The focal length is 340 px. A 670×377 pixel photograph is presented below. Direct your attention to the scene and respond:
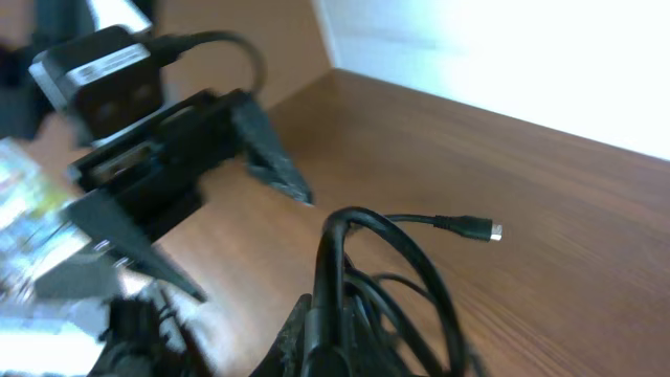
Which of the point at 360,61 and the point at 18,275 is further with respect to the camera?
the point at 18,275

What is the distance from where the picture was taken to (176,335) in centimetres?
53.0

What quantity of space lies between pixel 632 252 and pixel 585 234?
0.182 feet

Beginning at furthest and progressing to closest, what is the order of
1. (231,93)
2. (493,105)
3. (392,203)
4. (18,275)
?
(18,275)
(493,105)
(392,203)
(231,93)

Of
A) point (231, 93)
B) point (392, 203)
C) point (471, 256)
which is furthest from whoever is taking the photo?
point (392, 203)

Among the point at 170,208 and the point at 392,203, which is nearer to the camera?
the point at 170,208

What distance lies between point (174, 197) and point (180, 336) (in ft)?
1.31

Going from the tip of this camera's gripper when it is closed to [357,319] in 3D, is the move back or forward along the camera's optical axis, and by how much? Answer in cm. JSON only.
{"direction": "back", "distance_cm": 1.7}

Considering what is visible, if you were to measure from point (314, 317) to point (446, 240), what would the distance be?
1.661 feet

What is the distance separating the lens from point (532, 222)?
20.76 inches

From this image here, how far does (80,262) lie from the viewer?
208.1 cm

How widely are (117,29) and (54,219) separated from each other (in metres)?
2.69

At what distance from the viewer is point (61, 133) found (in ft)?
2.47

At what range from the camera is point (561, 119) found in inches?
25.11

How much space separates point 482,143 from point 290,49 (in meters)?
0.61

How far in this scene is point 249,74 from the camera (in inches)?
37.56

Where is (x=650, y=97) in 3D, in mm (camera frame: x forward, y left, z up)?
(511, -483, 137)

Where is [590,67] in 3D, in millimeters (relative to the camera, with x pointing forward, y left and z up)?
(547, -421, 196)

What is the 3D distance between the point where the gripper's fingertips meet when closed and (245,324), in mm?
492

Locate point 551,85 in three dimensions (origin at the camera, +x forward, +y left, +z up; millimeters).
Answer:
(615, -400, 188)

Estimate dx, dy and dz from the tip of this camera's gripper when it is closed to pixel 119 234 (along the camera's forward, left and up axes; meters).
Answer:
(0.080, 0.110, 0.011)

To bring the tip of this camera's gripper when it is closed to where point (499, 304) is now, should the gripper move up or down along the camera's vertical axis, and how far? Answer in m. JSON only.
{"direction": "down", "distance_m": 0.121}

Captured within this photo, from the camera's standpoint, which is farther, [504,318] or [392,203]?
[392,203]

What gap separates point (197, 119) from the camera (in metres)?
0.22

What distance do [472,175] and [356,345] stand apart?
2.039 feet

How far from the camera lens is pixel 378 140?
2.548 ft

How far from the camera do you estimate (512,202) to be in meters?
0.56
